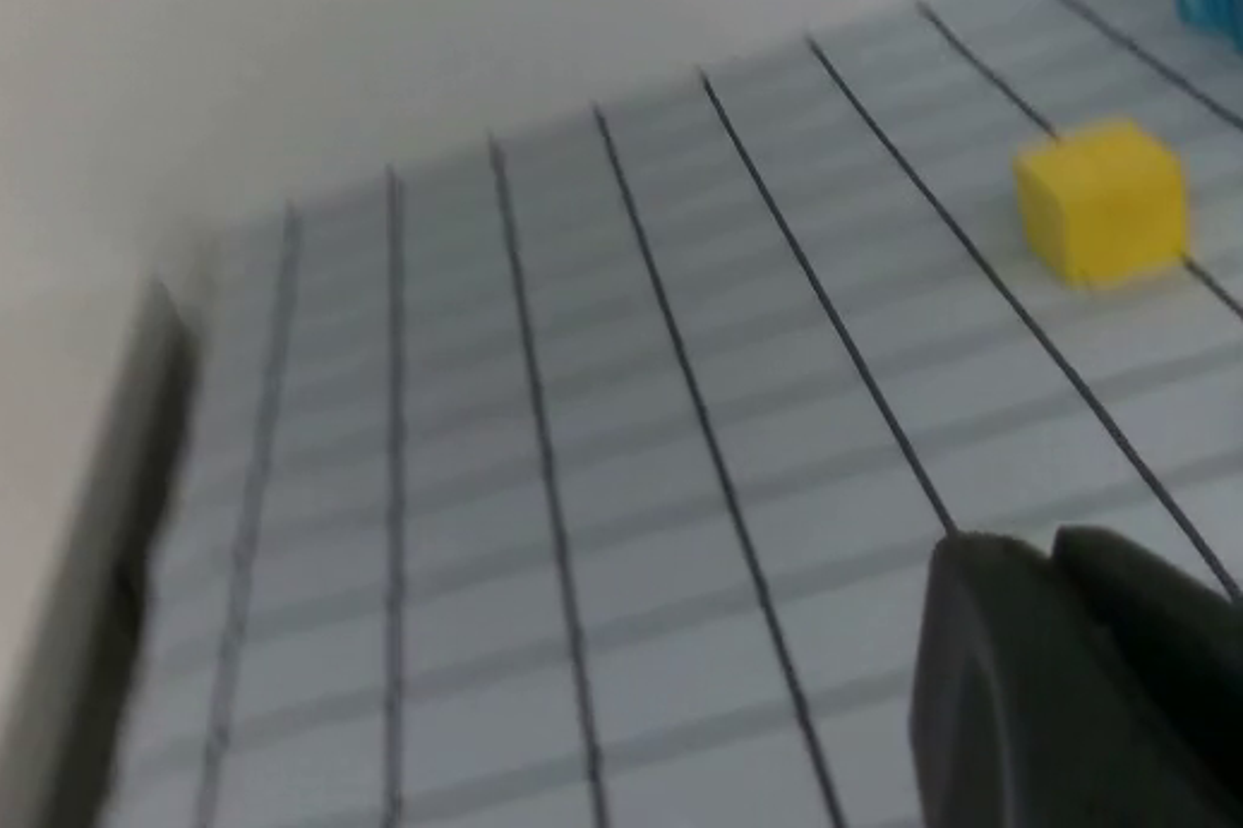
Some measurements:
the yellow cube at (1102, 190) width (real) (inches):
2.0
